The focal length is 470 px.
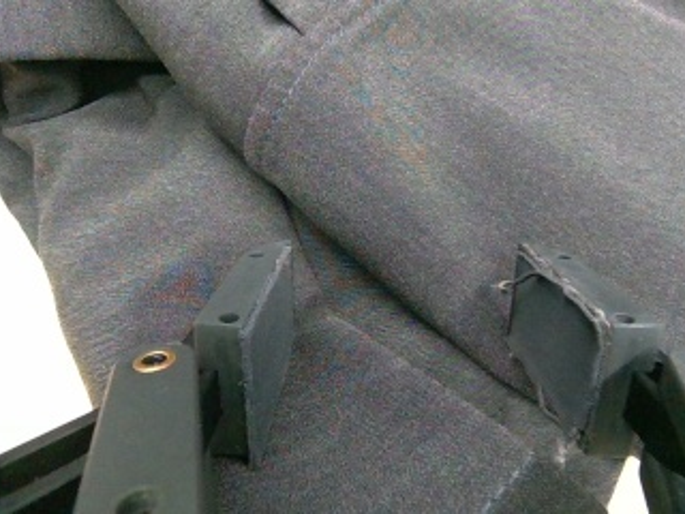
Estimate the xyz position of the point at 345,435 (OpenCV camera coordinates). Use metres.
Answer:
(0.001, 0.036, 0.093)

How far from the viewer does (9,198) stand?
132mm

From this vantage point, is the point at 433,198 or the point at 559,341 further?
the point at 433,198

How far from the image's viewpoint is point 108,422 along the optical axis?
58mm

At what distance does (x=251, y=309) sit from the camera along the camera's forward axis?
77 mm

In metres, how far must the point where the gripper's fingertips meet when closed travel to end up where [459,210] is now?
0.019

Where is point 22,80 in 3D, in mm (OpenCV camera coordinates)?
(-86, -48, 128)

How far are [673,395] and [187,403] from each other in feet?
0.213

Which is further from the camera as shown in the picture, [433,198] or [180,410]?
[433,198]

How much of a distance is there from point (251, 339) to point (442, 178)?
0.061 meters

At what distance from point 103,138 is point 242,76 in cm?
4.3

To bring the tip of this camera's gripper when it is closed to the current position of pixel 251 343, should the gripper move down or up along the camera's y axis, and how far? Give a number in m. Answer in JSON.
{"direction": "down", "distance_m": 0.018}

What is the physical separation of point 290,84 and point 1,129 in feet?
0.280

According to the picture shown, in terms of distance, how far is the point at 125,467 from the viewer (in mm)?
52

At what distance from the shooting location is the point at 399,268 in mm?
103

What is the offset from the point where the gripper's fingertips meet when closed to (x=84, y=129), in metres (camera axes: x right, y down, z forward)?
(-0.075, -0.028, 0.012)

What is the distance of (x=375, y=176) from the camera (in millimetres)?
103

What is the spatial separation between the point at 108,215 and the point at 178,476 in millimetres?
69

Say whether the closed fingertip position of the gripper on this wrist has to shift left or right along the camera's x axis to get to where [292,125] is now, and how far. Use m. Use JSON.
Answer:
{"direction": "left", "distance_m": 0.021}

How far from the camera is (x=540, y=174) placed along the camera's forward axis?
12.1cm

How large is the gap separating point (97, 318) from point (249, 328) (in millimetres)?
36

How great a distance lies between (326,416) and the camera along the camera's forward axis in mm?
95

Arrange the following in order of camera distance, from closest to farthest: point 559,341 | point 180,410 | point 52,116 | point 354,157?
point 180,410 → point 559,341 → point 354,157 → point 52,116

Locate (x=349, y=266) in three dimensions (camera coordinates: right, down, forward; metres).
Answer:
(0.002, 0.002, 0.115)

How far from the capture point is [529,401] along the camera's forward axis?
0.096m

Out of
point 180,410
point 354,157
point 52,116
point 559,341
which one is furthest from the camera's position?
point 52,116
